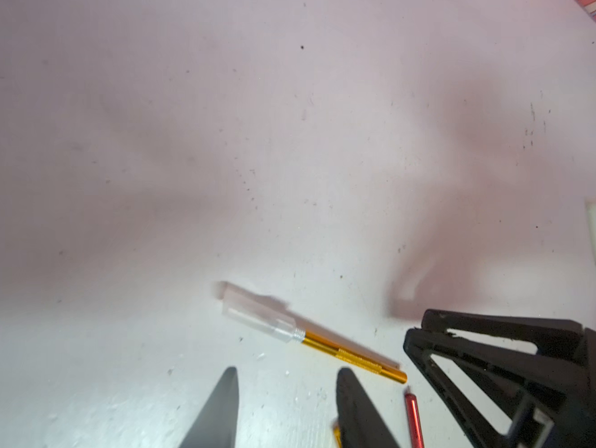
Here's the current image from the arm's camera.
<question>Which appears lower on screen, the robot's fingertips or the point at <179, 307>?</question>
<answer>the robot's fingertips</answer>
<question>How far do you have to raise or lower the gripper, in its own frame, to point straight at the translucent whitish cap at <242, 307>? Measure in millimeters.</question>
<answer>down: 24 mm</answer>
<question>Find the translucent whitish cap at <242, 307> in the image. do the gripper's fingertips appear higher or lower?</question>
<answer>lower</answer>
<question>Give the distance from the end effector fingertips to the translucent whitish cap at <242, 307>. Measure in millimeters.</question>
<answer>68 mm</answer>
